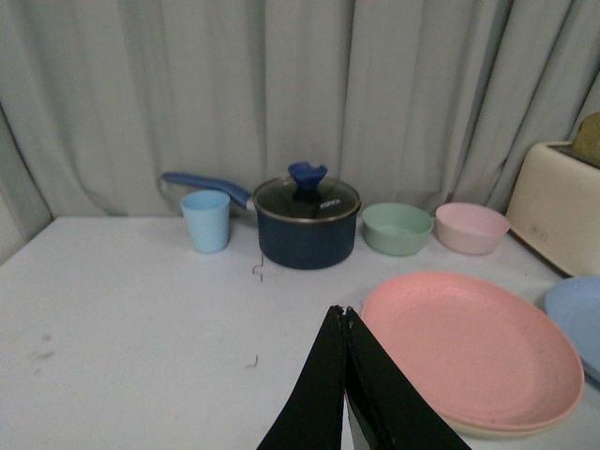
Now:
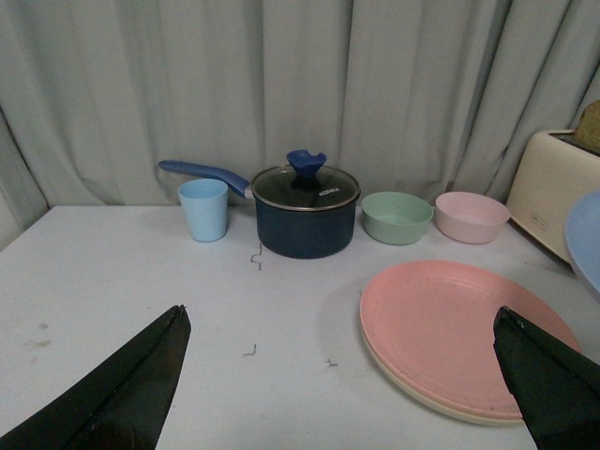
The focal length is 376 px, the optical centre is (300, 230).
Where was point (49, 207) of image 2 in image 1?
[52, 218]
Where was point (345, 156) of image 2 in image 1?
[346, 167]
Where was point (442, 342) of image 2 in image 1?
[443, 354]
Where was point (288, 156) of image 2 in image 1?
[289, 168]
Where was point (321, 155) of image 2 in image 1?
[322, 167]
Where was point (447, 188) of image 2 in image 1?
[447, 199]
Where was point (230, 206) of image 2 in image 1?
[231, 217]
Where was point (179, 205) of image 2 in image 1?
[181, 217]
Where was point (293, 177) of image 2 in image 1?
[295, 189]
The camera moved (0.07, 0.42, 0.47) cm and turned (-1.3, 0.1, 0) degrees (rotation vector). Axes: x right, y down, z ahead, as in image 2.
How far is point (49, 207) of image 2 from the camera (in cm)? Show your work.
Same point in image 1: (52, 218)
Lens distortion: small
Corrected for the turn = (52, 218) rotated by (1.3, -0.1, 0) degrees = (51, 209)
Shift in x = 51 - 49 = 2 px, too small to triangulate
Depth: about 68.5 cm
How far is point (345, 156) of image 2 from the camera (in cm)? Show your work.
Same point in image 1: (346, 167)
Lens distortion: small
Corrected for the turn = (346, 167) rotated by (1.3, -0.1, 0) degrees = (346, 158)
Shift in y = 158 - 156 = 2 px, too small to triangulate
Depth: about 64.1 cm
